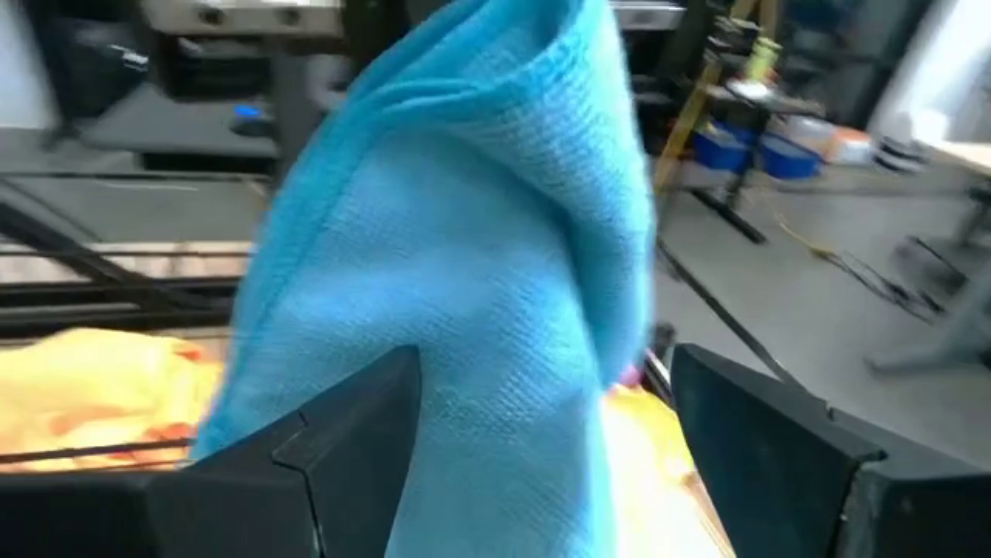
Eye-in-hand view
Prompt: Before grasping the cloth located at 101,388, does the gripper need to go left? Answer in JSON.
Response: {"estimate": true}

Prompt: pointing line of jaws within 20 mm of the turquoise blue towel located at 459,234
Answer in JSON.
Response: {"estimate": false}

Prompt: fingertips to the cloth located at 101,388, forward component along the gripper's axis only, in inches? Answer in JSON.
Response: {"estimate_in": 7.1}

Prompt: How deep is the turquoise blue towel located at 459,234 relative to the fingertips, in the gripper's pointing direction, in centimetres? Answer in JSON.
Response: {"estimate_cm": 0.9}

